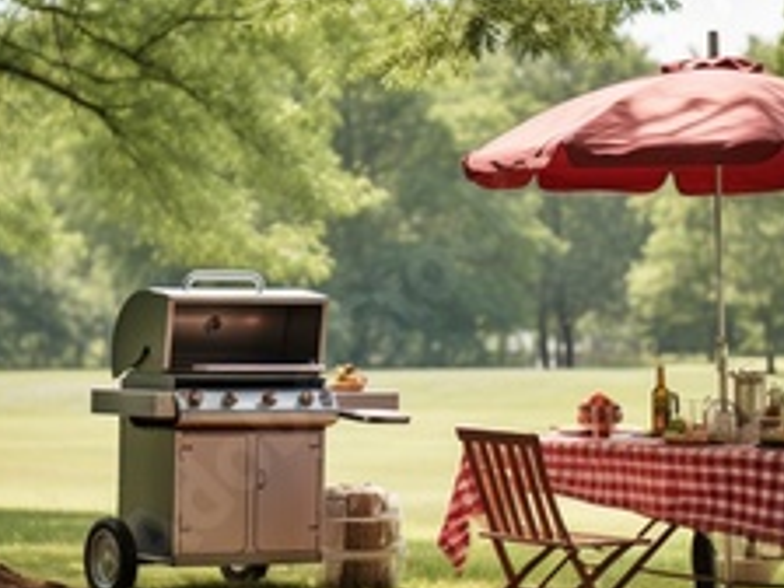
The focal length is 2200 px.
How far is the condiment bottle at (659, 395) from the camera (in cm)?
1096.1
